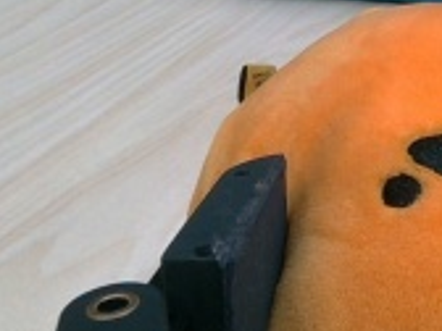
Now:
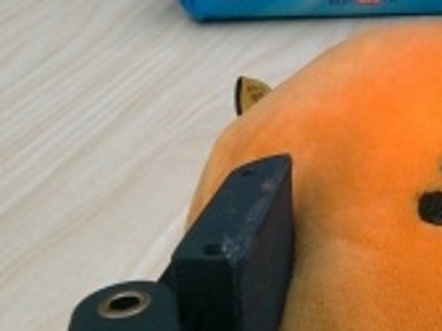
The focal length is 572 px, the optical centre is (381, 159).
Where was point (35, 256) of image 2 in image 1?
[87, 188]
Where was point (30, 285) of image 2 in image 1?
[82, 214]
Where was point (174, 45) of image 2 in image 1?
[224, 7]
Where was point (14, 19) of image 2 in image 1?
out of view
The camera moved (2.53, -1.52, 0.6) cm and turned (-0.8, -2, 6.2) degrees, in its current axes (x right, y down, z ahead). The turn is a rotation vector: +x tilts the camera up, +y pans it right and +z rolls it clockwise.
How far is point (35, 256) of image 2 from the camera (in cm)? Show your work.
In image 1: (87, 188)
Lens distortion: small
Without the rotation = (87, 188) rotated by (0.8, 2, -6.2) degrees = (116, 210)
Disparity in x = 116 − 35 = 81 px
Pixels from centre = 116 − 381 = -265 px
Depth = (focal length × move right − pixels from centre × move ahead) ÷ disparity = (572 × 2.53 − (-265) × 0.6) ÷ 81 = (1447.16 − (-159)) ÷ 81 = 1606.16 ÷ 81 = 19.8 cm
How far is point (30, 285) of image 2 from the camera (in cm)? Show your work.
In image 1: (82, 214)
Lens distortion: small
Without the rotation = (82, 214) rotated by (0.8, 2, -6.2) degrees = (114, 235)
Disparity in x = 114 − 30 = 84 px
Pixels from centre = 114 − 381 = -267 px
Depth = (focal length × move right − pixels from centre × move ahead) ÷ disparity = (572 × 2.53 − (-267) × 0.6) ÷ 84 = (1447.16 − (-160.2)) ÷ 84 = 1607.36 ÷ 84 = 19.1 cm
